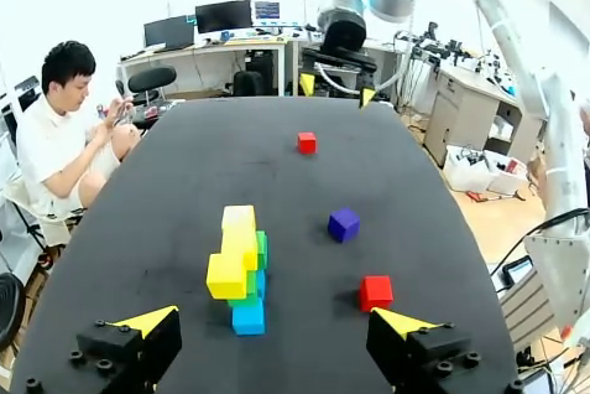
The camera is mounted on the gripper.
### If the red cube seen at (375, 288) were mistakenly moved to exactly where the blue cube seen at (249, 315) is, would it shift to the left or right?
left

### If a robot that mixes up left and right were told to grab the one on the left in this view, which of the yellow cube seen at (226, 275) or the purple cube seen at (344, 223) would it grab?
the purple cube

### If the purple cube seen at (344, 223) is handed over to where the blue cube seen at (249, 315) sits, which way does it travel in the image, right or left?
left

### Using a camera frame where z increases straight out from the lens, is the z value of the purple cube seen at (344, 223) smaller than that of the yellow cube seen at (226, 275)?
no

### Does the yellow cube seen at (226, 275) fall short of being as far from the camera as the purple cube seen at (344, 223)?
yes

